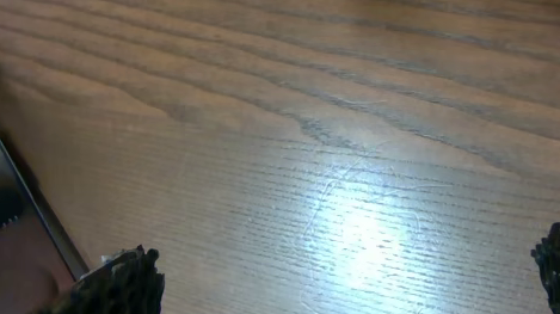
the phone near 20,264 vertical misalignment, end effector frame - down: 0.118 m
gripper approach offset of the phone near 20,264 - 0.123 m
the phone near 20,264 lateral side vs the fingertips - left
